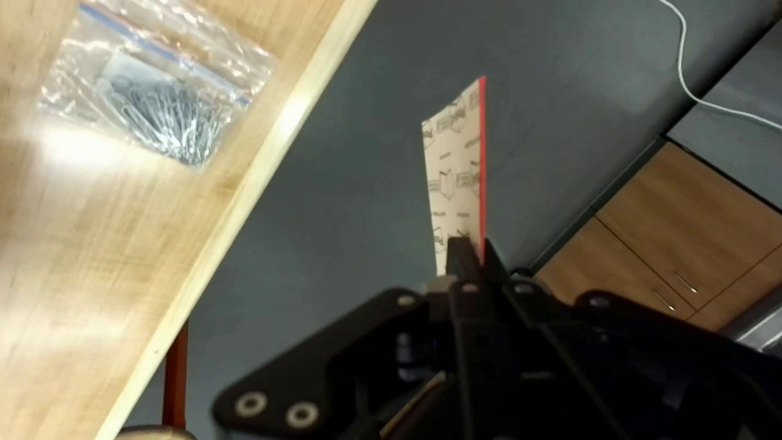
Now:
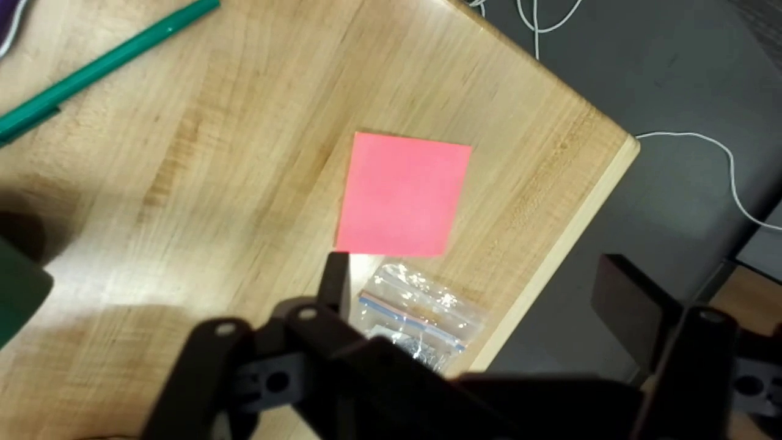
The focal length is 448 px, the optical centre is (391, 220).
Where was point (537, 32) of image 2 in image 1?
out of view
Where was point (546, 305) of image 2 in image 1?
hidden
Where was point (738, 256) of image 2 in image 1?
[669, 133]
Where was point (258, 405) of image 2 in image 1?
on the gripper
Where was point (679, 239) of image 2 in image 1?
[617, 111]
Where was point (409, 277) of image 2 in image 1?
out of view
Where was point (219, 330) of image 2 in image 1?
on the gripper
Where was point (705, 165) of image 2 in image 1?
[657, 32]
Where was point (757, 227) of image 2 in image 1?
[694, 104]
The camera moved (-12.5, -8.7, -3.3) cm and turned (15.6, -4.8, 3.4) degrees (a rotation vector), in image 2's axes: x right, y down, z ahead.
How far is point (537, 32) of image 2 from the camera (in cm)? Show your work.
In image 1: out of view, so can't triangulate
Estimated depth ≈ 137.0 cm
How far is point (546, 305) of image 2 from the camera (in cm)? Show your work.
In image 1: hidden, so can't triangulate
Estimated depth ≈ 189.6 cm
